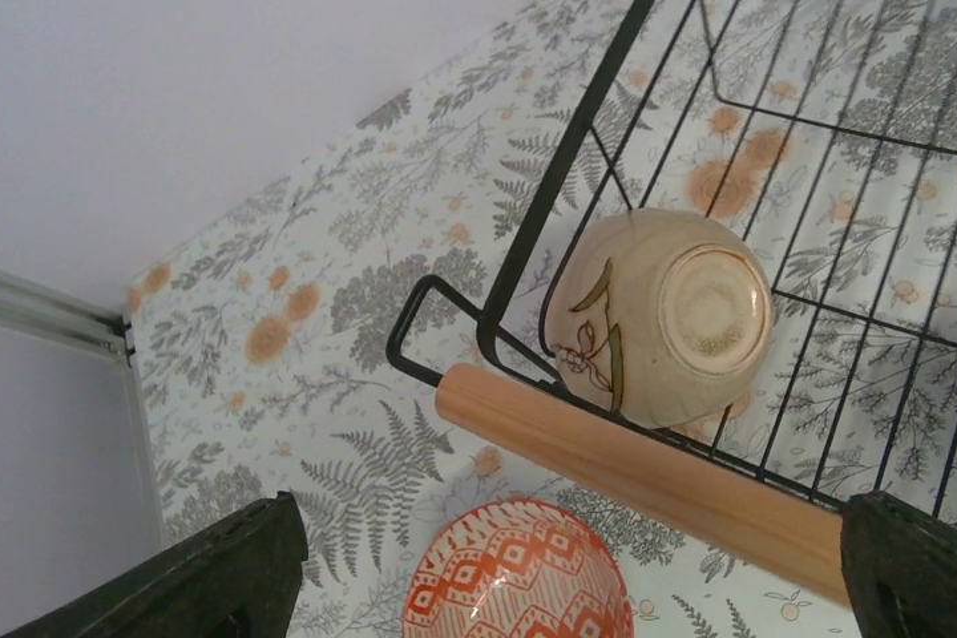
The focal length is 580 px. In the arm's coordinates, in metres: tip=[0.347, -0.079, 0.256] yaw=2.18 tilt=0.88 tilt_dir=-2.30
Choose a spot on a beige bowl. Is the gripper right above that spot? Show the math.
Beige bowl: at (659, 306)
Going straight down, the gripper lands at: (694, 552)
Error right in the picture ≈ 0.006 m, ignoring height (the point only appears left of the landing spot because of the viewpoint)
Error up in the picture ≈ 0.094 m
Picture right, in the arm's axes = (cos(yaw), sin(yaw)) = (cos(2.18), sin(2.18)) = (-0.572, 0.820)
Picture up, in the arm's axes = (-sin(yaw), cos(yaw)) = (-0.820, -0.572)
Move = error right × picture right + error up × picture up = 0.006 × (-0.572, 0.820) + 0.094 × (-0.820, -0.572) = (-0.081, -0.049) m
Target = tip + move = (0.347, -0.079) + (-0.081, -0.049) = (0.266, -0.128) m
Length of the move = √((-0.081)² + (-0.049)²) = 0.095 m
Lined up (within 0.02 m)? 0.095 ≥ 0.02, so no
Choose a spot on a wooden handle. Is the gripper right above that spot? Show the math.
Wooden handle: at (760, 524)
Going straight down, the gripper lands at: (694, 552)
Error right in the picture ≈ 0.033 m
Error up in the picture ≈ 0.003 m
Picture right, in the arm's axes = (cos(yaw), sin(yaw)) = (cos(2.18), sin(2.18)) = (-0.572, 0.820)
Picture up, in the arm's axes = (-sin(yaw), cos(yaw)) = (-0.820, -0.572)
Move = error right × picture right + error up × picture up = 0.033 × (-0.572, 0.820) + 0.003 × (-0.820, -0.572) = (-0.021, 0.025) m
Target = tip + move = (0.347, -0.079) + (-0.021, 0.025) = (0.326, -0.054) m
Length of the move = √((-0.021)² + 0.025²) = 0.033 m
Lined up (within 0.02 m)? 0.033 ≥ 0.02, so no
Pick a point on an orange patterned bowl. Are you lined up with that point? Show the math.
Orange patterned bowl: at (519, 577)
Going straight down, the gripper lands at: (694, 552)
Error right in the picture ≈ -0.098 m
Error up in the picture ≈ -0.012 m
Picture right, in the arm's axes = (cos(yaw), sin(yaw)) = (cos(2.18), sin(2.18)) = (-0.572, 0.820)
Picture up, in the arm's axes = (-sin(yaw), cos(yaw)) = (-0.820, -0.572)
Move = error right × picture right + error up × picture up = -0.098 × (-0.572, 0.820) + (-0.012) × (-0.820, -0.572) = (0.066, -0.073) m
Target = tip + move = (0.347, -0.079) + (0.066, -0.073) = (0.413, -0.152) m
Length of the move = √(0.066² + (-0.073)²) = 0.098 m
Lined up (within 0.02 m)? 0.098 ≥ 0.02, so no
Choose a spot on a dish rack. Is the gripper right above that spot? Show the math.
Dish rack: at (925, 219)
Going straight down, the gripper lands at: (694, 552)
Error right in the picture ≈ 0.154 m
Error up in the picture ≈ 0.182 m
Picture right, in the arm's axes = (cos(yaw), sin(yaw)) = (cos(2.18), sin(2.18)) = (-0.572, 0.820)
Picture up, in the arm's axes = (-sin(yaw), cos(yaw)) = (-0.820, -0.572)
Move = error right × picture right + error up × picture up = 0.154 × (-0.572, 0.820) + 0.182 × (-0.820, -0.572) = (-0.237, 0.022) m
Target = tip + move = (0.347, -0.079) + (-0.237, 0.022) = (0.110, -0.057) m
Length of the move = √((-0.237)² + 0.022²) = 0.238 m
Lined up (within 0.02 m)? 0.238 ≥ 0.02, so no
